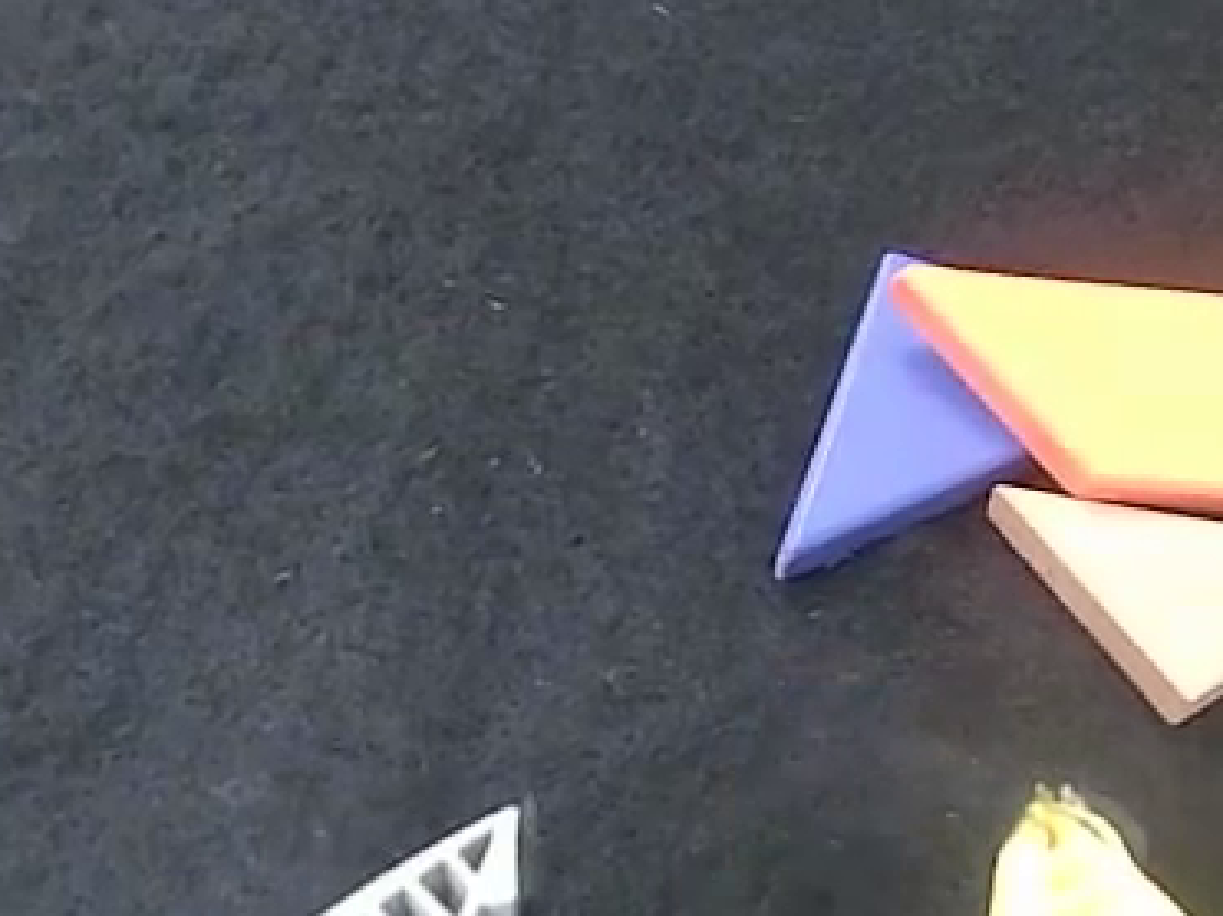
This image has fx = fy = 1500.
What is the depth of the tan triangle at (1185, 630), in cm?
17.9
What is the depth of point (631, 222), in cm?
21.2
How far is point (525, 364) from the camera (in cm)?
20.3
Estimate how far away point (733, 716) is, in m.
0.18
